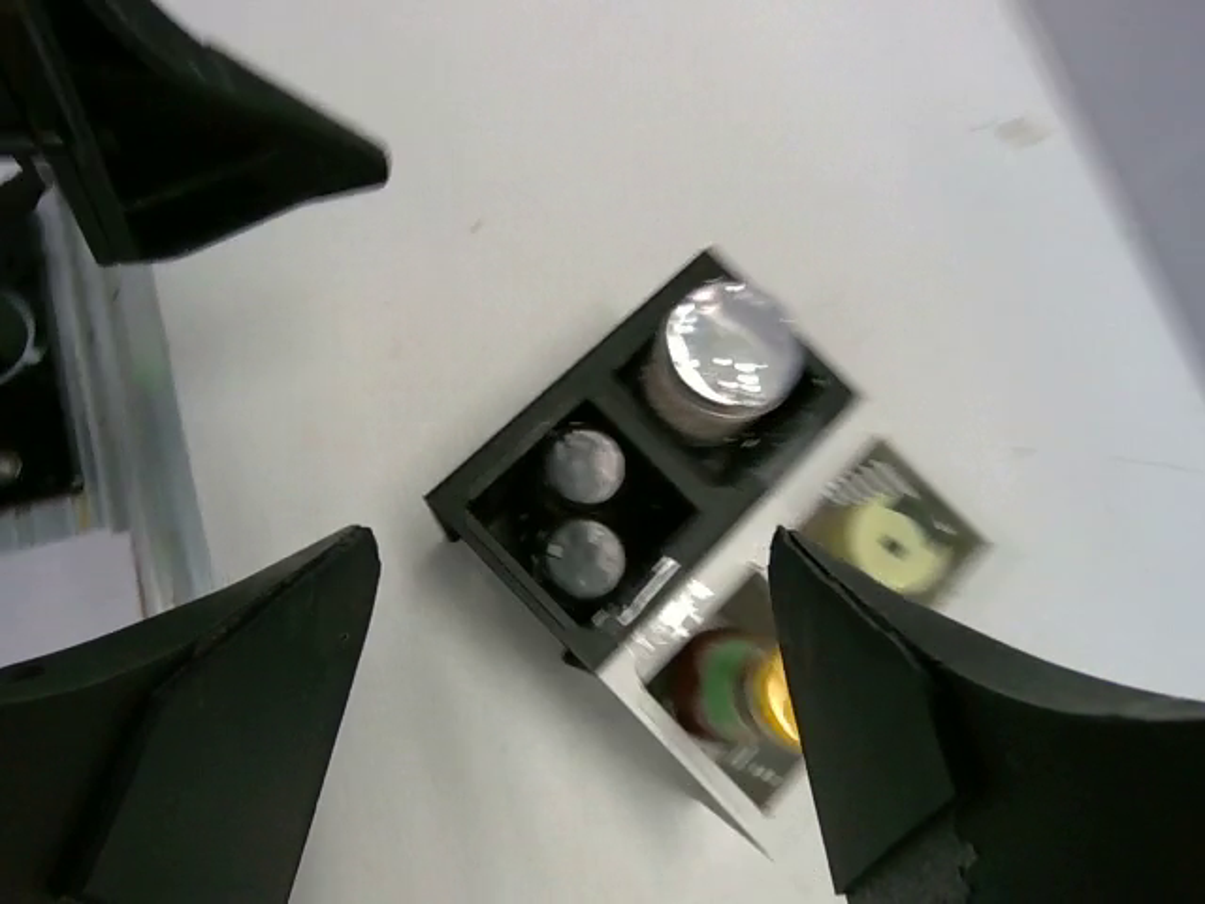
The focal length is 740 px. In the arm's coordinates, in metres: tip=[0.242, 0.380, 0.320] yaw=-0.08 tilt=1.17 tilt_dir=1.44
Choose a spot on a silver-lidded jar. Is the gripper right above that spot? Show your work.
Silver-lidded jar: at (725, 362)
Spot straight below the gripper: (534, 612)
Offset right in the image: about 0.074 m
Offset up in the image: about 0.100 m
Image right, in the arm's axes = (cos(yaw), sin(yaw)) = (cos(-0.08), sin(-0.08)) = (0.997, -0.080)
Image up, in the arm's axes = (-sin(yaw), cos(yaw)) = (0.080, 0.997)
Move = offset right * image right + offset up * image up = 0.074 * (0.997, -0.080) + 0.100 * (0.080, 0.997) = (0.082, 0.094) m
Target = tip + move = (0.242, 0.380) + (0.082, 0.094) = (0.324, 0.474) m
Distance to move = sqrt(0.082^2 + 0.094^2) = 0.125 m
Lined up (within 0.02 m)? 0.125 >= 0.02, so no
